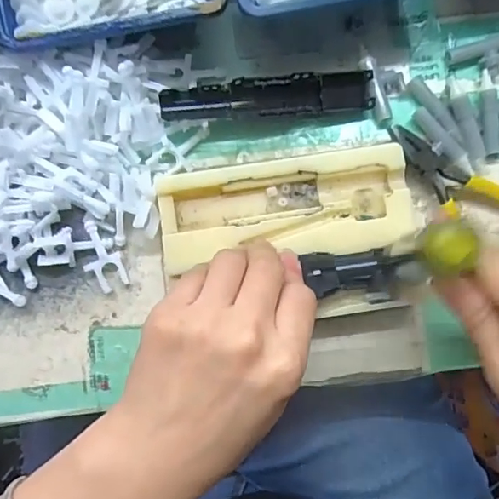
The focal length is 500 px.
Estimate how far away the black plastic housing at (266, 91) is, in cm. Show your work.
Edges: (158, 99), (372, 91)
Physical size ≈ 12.4 cm
Size in pixels = √((372 - 158)² + (99 - 91)²) = 214 px
Depth = focal length · physical size / size in pixels = 500 · 12.4 / 214 = 29.0 cm
